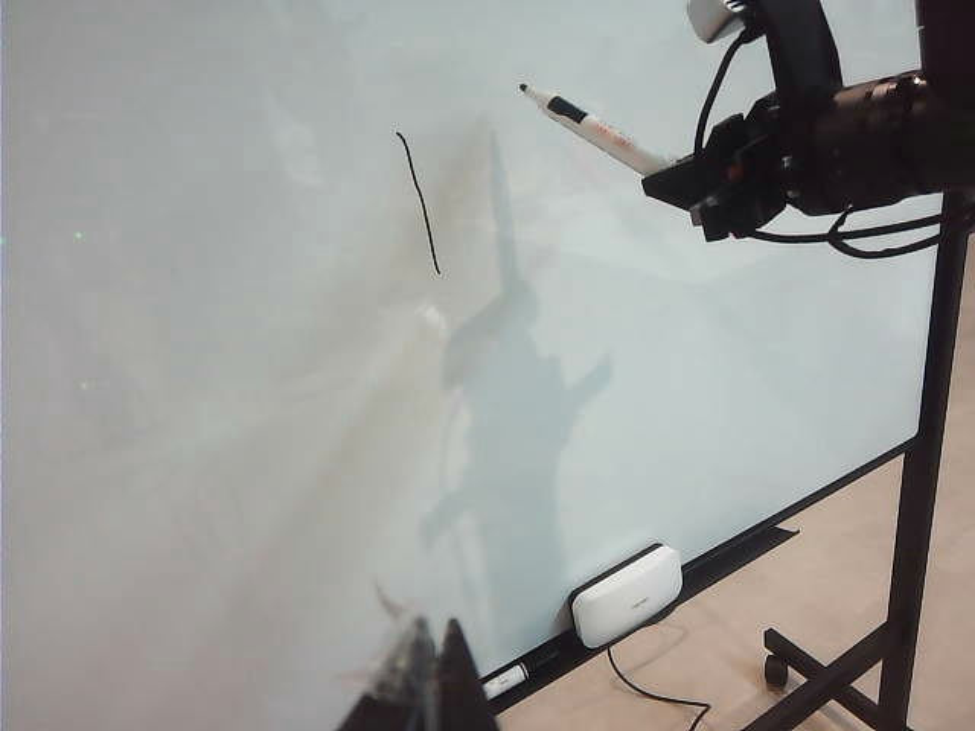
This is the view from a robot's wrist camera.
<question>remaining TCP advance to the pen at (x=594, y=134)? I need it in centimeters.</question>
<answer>The pen at (x=594, y=134) is 39.2 centimeters ahead.</answer>
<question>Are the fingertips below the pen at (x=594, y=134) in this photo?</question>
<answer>Yes.</answer>
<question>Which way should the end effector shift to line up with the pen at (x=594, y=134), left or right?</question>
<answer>My answer: right.</answer>
